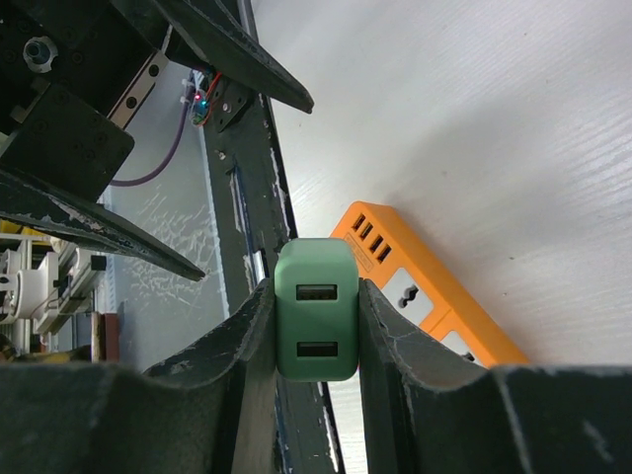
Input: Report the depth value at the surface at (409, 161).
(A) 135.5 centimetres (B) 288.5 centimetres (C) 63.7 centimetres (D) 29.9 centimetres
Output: (D) 29.9 centimetres
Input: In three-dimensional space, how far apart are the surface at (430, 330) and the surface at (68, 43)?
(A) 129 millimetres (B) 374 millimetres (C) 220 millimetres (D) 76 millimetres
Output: (C) 220 millimetres
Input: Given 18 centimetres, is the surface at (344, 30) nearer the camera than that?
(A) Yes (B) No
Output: (B) No
